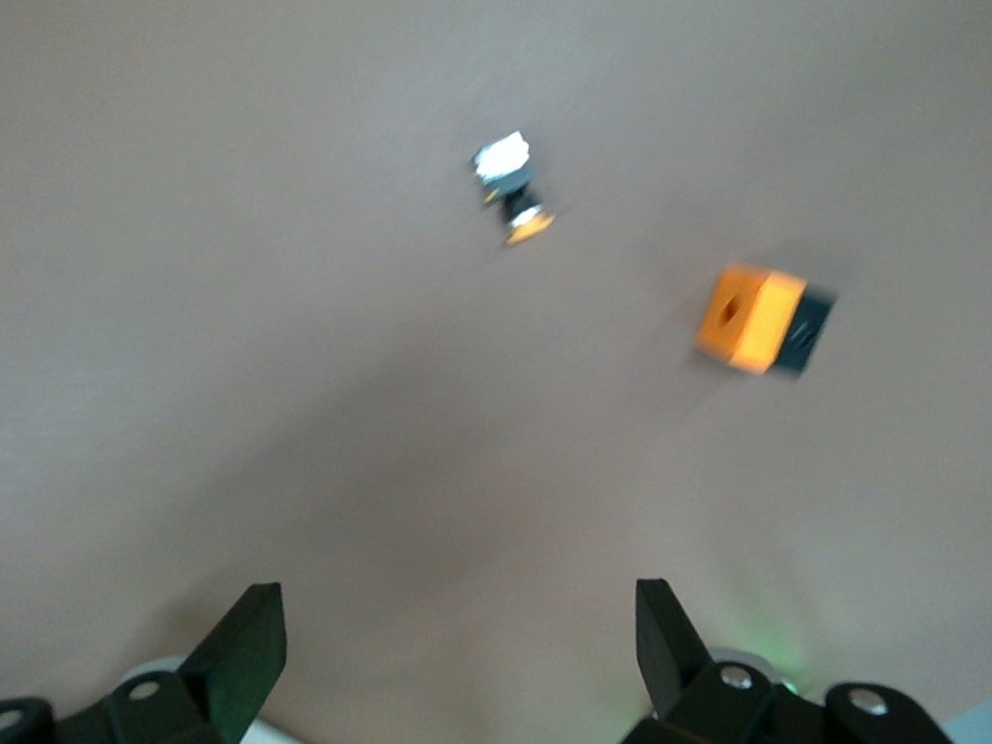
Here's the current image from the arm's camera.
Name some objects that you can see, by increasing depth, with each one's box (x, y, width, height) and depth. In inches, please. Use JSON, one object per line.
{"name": "small toy figure", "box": [474, 132, 79, 113], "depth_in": 18.3}
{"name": "orange and black block", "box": [696, 265, 138, 109], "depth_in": 18.7}

